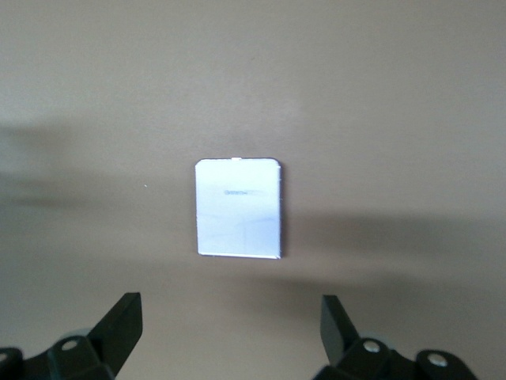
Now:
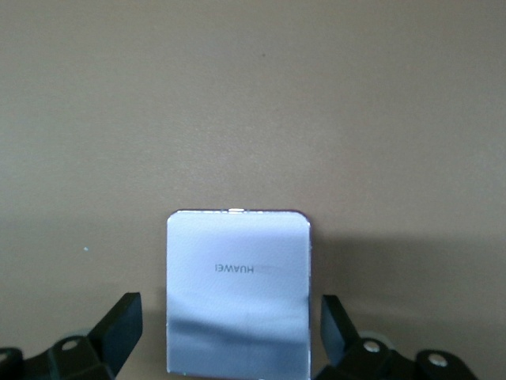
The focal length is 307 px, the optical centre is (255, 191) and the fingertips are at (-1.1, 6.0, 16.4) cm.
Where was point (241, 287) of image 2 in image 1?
[240, 203]
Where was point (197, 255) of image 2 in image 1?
[213, 185]
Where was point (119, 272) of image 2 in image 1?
[167, 199]
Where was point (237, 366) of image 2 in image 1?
[239, 248]
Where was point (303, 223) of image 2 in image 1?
[275, 165]
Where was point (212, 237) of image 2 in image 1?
[222, 174]
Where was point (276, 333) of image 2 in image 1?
[260, 229]
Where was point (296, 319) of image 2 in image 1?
[272, 221]
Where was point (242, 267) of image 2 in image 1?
[240, 192]
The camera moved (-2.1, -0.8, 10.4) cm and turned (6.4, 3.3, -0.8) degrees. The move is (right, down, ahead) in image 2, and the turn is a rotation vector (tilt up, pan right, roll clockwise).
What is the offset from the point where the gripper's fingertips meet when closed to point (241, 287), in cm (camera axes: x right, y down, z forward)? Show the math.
In image 1: (240, 203)
Lens distortion: small
Without the rotation = (240, 203) rotated by (-6.4, -3.3, 0.8) degrees = (222, 237)
Parallax in y = 237 - 287 = -50 px
Pixels from centre = 237 - 191 = 46 px
Depth = (focal length × move down - pixels from centre × move ahead) / parallax = (307 × (-0.8) - 46 × 10.4) / (-50) = (-245.6 - 478.4) / (-50) = -724 / (-50) = 14.5 cm
Right of the camera = (x - centre x) × depth / focal length = (241 - 255) × 14.5 / 307 = -0.7 cm
Down from the camera = (y - centre y) × depth / focal length = (287 - 191) × 14.5 / 307 = 4.5 cm
From the fingertips = (right, down, depth) - fingertips = (-0.7, 4.5, 14.5) - (-1.1, 6.0, 16.4) = (0.4, -1.5, -1.9) cm
Would the fingertips close on that exact spot? maybe
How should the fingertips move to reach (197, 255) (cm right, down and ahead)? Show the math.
In image 1: (213, 185)
Lens distortion: small
Without the rotation = (213, 185) rotated by (-6.4, -3.3, 0.8) degrees = (194, 219)
Parallax in y = 219 - 255 = -36 px
Pixels from centre = 219 - 191 = 28 px
Depth = (focal length × move down - pixels from centre × move ahead) / parallax = (307 × (-0.8) - 28 × 10.4) / (-36) = (-245.6 - 291.2) / (-36) = -536.8 / (-36) = 14.9 cm
Right of the camera = (x - centre x) × depth / focal length = (197 - 255) × 14.9 / 307 = -2.8 cm
Down from the camera = (y - centre y) × depth / focal length = (255 - 191) × 14.9 / 307 = 3.1 cm
From the fingertips = (right, down, depth) - fingertips = (-2.8, 3.1, 14.9) - (-1.1, 6.0, 16.4) = (-1.7, -2.9, -1.5) cm
Would the fingertips close on that exact spot? no
